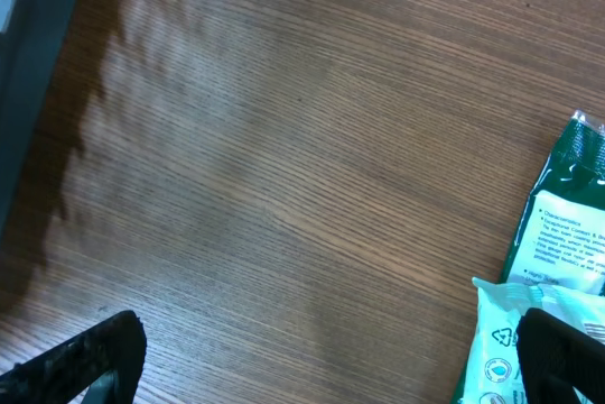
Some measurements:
1. To remove the package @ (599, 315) from the shot by discarding one half, right or left, which half goes?
[A] right
[B] left
A
2. Suppose the picture is rotated 180 degrees. Which side of the gripper would the package then be on, left or right?
[A] left
[B] right
A
3. Gripper's trailing side when heading for the green packet @ (599, 245), camera view: left or right?
[A] left
[B] right
A
4. From the camera's view, if a tape measure were pulled out from the green packet @ (599, 245) to reach the gripper, which way would it extend, left or right?
[A] right
[B] left
B
5. Trimming the picture strip by strip from its bottom, does the package survive longer than the green packet @ (599, 245)?
[A] no
[B] yes
A
